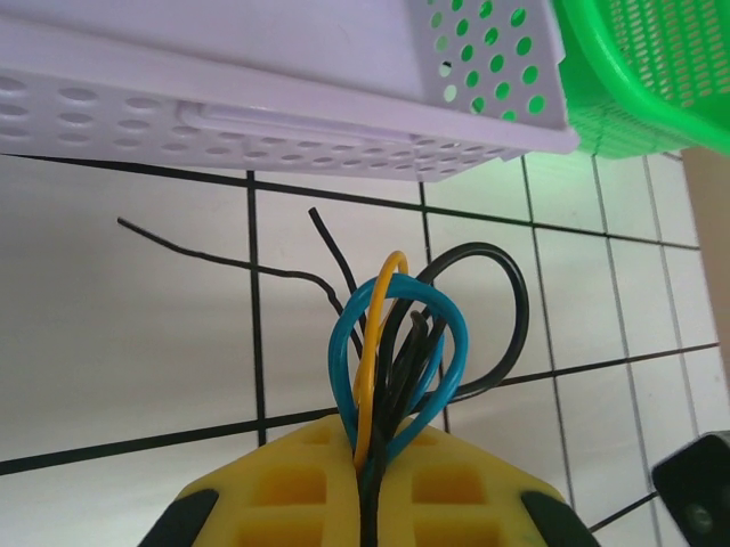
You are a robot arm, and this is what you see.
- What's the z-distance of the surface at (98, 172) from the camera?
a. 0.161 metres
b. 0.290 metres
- a
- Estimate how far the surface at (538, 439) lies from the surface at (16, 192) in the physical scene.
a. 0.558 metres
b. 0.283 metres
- b
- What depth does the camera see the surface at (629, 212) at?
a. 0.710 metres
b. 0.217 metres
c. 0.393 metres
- c
